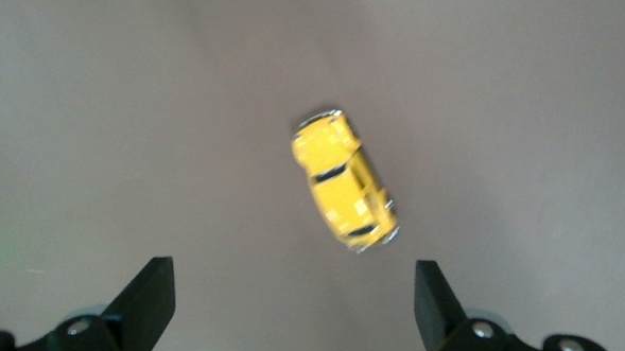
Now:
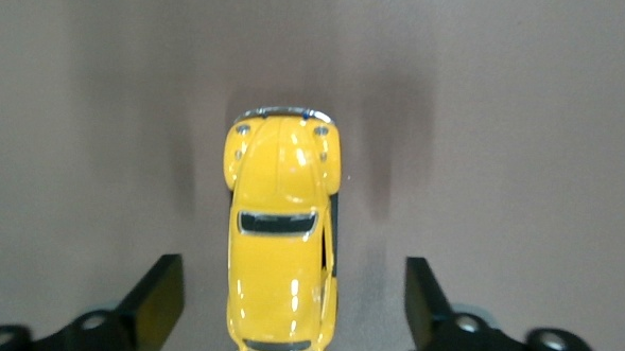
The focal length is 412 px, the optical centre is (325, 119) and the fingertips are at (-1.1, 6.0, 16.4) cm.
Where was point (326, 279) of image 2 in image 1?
[368, 191]
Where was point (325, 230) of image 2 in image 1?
[355, 168]
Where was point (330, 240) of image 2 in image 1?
[364, 170]
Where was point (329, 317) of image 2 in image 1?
[382, 210]
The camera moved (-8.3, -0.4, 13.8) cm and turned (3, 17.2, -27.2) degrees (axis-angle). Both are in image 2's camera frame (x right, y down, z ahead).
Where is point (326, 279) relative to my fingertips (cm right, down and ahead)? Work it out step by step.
Same point in image 1: (368, 191)
Lens distortion: small
Corrected for the turn = (368, 191) rotated by (-3, -17.2, 27.2) degrees = (203, 197)
Parallax in x = 203 - 326 = -123 px
Pixels from centre = 203 - 325 = -122 px
Depth = (focal length * move right - pixels from centre * move ahead) / parallax = (412 * (-8.3) - (-122) * 13.8) / (-123) = (-3419.6 - (-1683.6)) / (-123) = -1736 / (-123) = 14.1 cm
Right of the camera = (x - centre x) * depth / focal length = (326 - 325) * 14.1 / 412 = 0.0 cm
Down from the camera = (y - centre y) * depth / focal length = (279 - 119) * 14.1 / 412 = 5.5 cm
From the fingertips = (right, down, depth) - fingertips = (0.0, 5.5, 14.1) - (-1.1, 6.0, 16.4) = (1.1, -0.5, -2.3) cm
Between the fingers? yes
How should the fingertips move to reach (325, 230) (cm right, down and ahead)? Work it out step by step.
Same point in image 1: (355, 168)
Lens distortion: small
Corrected for the turn = (355, 168) rotated by (-3, -17.2, 27.2) degrees = (202, 170)
Parallax in x = 202 - 325 = -123 px
Pixels from centre = 202 - 325 = -123 px
Depth = (focal length * move right - pixels from centre * move ahead) / parallax = (412 * (-8.3) - (-123) * 13.8) / (-123) = (-3419.6 - (-1697.4)) / (-123) = -1722.2 / (-123) = 14.0 cm
Right of the camera = (x - centre x) * depth / focal length = (325 - 325) * 14.0 / 412 = 0.0 cm
Down from the camera = (y - centre y) * depth / focal length = (230 - 119) * 14.0 / 412 = 3.8 cm
From the fingertips = (right, down, depth) - fingertips = (0.0, 3.8, 14.0) - (-1.1, 6.0, 16.4) = (1.1, -2.2, -2.4) cm
Between the fingers? no
